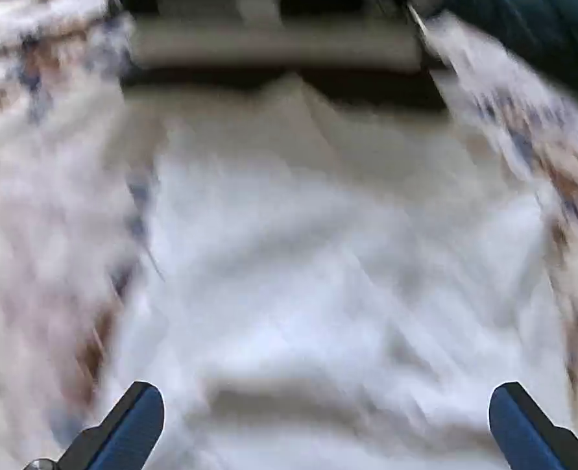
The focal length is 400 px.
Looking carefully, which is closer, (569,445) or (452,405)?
(569,445)

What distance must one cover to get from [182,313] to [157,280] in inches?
1.13

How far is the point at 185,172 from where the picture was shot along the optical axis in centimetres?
28.8

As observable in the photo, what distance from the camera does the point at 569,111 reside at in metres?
0.379

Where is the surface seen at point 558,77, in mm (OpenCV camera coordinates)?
(342, -215, 402)

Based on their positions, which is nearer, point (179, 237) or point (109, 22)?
point (179, 237)

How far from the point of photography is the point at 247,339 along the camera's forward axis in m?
0.237

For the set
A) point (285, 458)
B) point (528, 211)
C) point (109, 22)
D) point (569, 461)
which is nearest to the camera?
point (569, 461)

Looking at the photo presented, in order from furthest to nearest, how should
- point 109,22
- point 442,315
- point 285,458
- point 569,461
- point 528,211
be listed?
point 109,22 → point 528,211 → point 442,315 → point 285,458 → point 569,461

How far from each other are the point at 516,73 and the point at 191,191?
394 millimetres

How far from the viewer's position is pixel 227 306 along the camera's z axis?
24.5cm

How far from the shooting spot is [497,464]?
21.0 cm

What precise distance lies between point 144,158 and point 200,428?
19.9 centimetres

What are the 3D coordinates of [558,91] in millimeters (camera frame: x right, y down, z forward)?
(332, -191, 395)

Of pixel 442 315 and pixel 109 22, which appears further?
pixel 109 22

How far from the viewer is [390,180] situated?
301 mm

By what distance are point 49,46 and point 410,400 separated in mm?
489

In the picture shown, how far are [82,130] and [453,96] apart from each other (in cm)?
34.7

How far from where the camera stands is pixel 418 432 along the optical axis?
219mm

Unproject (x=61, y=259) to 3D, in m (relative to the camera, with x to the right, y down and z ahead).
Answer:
(-0.160, 0.014, 0.247)

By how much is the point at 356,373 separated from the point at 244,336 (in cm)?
7.3

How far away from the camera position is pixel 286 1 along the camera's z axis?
0.276 metres

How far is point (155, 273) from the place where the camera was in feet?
0.820
